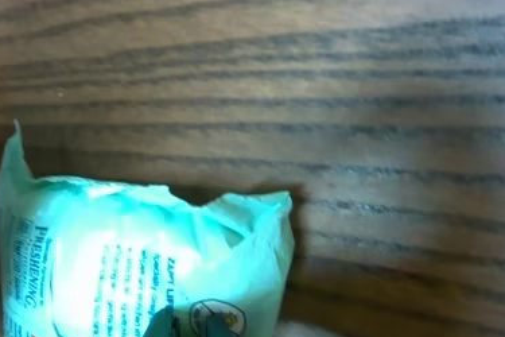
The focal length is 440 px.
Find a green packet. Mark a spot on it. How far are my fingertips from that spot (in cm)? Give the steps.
Where the fingertips would meet: pixel (202, 336), depth ≈ 9.5 cm
Green packet: pixel (113, 251), depth ≈ 10.0 cm
Ahead = object depth − fingertip depth = 10.0 − 9.5 = 0.5 cm
Right of the fingertips ≈ -2.0 cm
Down from the fingertips ≈ -1.8 cm
Distance = √(ahead² + right² + down²) = √(0.5² + (-2.0)² + (-1.8)²) = 2.7 cm
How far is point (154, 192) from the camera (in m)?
0.106
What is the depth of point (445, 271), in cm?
9.2
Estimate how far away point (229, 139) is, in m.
0.112
